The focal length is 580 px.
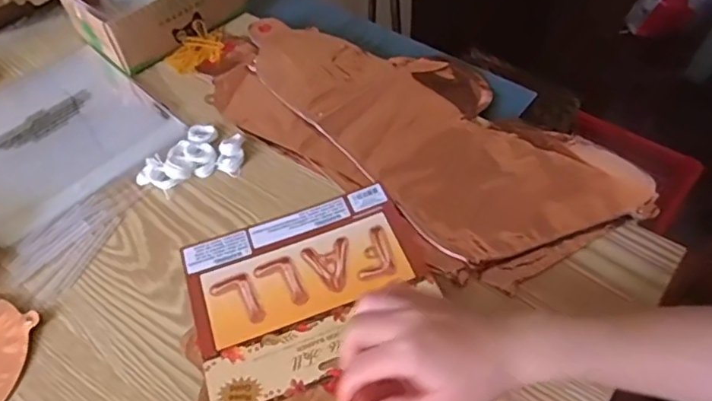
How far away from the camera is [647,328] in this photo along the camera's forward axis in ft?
1.22

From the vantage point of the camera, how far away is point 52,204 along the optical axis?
538 mm

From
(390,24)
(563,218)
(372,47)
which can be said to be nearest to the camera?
(563,218)

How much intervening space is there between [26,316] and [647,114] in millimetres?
2064

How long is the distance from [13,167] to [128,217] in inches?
5.74

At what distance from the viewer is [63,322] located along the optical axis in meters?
0.47

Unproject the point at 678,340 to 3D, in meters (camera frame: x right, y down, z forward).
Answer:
(0.200, 0.087, 0.365)

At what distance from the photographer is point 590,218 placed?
51.5 centimetres

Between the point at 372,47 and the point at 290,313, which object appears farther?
the point at 372,47

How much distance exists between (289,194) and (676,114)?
6.065 feet

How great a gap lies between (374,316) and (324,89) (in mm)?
312

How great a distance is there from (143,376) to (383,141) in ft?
0.99

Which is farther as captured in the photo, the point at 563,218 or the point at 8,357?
the point at 563,218

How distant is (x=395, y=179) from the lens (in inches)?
21.33

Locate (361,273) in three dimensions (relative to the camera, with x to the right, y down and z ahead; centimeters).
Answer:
(0.4, 6.1, 48.1)

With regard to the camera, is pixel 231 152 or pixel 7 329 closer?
pixel 7 329

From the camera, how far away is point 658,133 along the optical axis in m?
2.04

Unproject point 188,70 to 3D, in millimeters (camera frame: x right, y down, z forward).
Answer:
(-193, -149, 659)

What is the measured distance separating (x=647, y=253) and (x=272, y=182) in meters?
0.34

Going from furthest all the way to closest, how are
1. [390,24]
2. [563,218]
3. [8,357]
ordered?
[390,24] > [563,218] > [8,357]

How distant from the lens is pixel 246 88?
625mm

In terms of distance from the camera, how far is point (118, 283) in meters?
0.49

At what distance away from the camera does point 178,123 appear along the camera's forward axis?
603 mm
